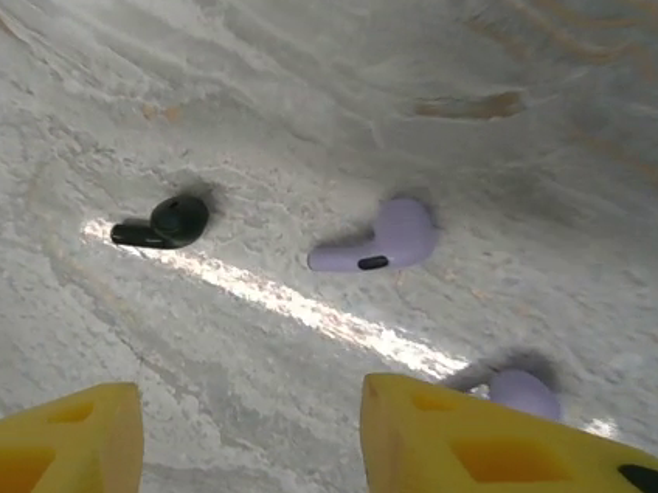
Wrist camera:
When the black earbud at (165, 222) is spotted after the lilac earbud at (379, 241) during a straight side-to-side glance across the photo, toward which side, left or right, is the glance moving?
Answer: left
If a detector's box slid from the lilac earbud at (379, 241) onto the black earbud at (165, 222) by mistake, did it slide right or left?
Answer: left
